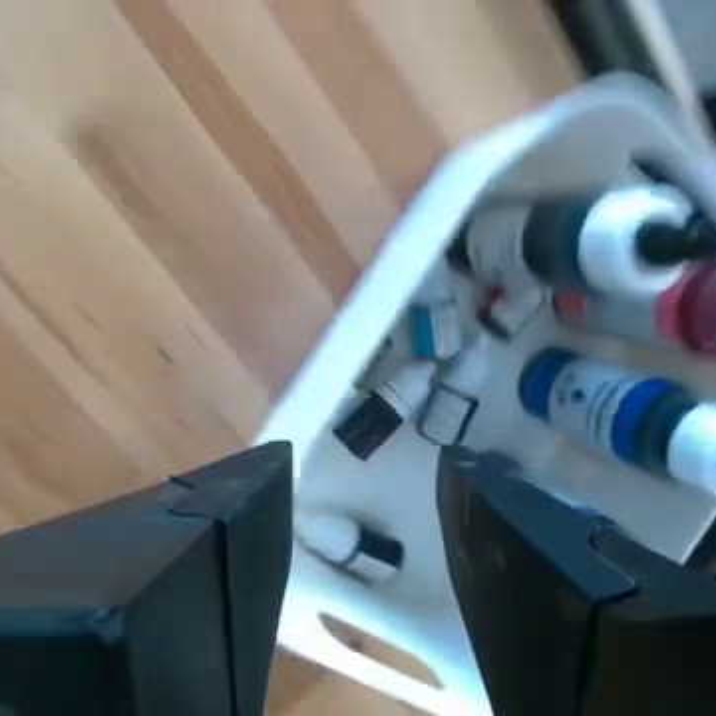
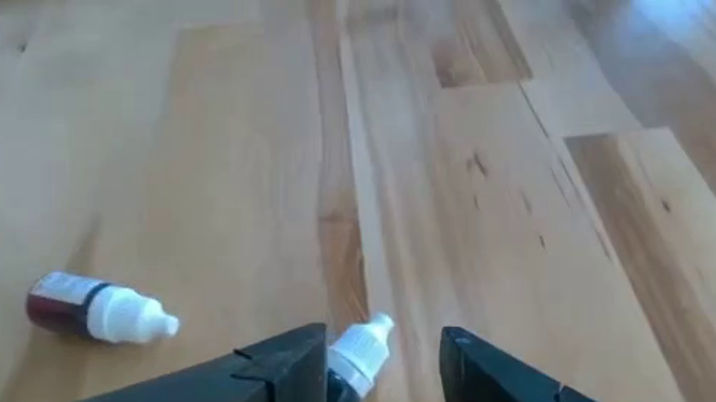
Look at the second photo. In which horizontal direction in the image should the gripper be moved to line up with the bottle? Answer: Left
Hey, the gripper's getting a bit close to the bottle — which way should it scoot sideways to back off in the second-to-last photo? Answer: Left
